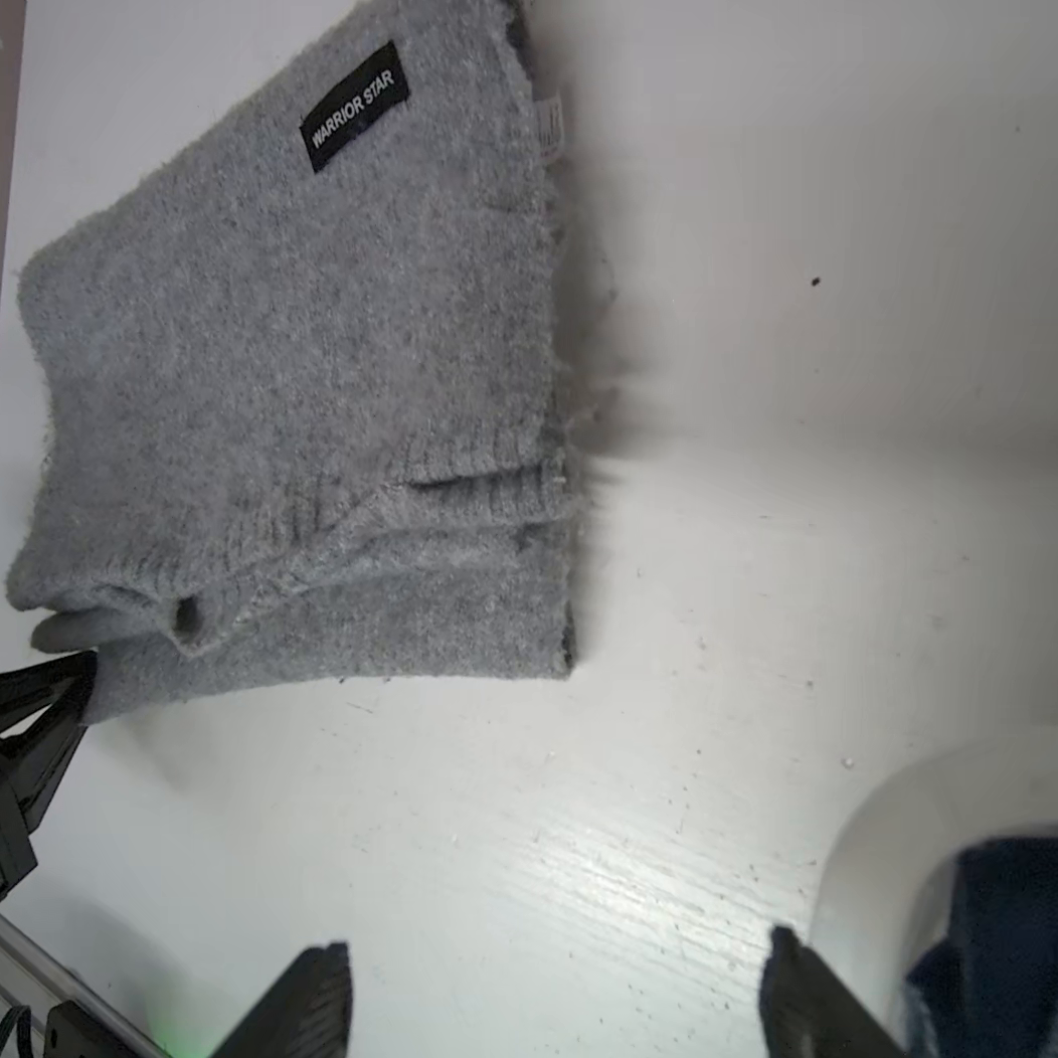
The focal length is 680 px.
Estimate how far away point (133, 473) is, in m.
0.30
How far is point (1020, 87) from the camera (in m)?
0.19
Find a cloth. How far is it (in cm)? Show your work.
Position in the image: (289, 326)
Edges: (259, 90), (300, 677)
Size in the image = √((300 − 259)² + (677 − 90)²) = 588 px
Actual size ≈ 21.9 cm
Depth = focal length × actual size / size in the image = 680 × 21.9 / 588 = 25.3 cm
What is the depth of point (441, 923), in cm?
28.1
